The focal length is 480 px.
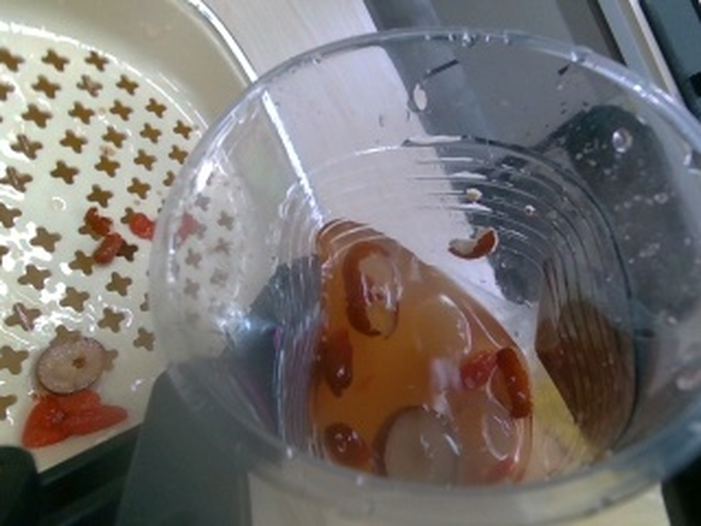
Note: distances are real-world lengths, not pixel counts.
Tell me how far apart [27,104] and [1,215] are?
37 millimetres

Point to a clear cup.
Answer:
(456, 272)

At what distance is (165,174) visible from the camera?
17.2 centimetres

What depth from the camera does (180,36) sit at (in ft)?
0.58

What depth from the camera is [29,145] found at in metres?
0.15

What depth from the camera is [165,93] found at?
18.1 cm

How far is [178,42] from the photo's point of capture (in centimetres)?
17.7

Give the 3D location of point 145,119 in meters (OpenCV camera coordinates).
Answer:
(-0.071, -0.051, 0.174)

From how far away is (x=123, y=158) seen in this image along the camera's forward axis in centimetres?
16.6

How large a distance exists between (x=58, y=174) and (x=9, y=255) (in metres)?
0.03

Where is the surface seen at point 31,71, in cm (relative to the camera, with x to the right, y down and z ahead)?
(-9.8, -6.0, 15.7)

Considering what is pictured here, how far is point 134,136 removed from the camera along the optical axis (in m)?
0.17

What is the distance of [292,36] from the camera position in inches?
15.71
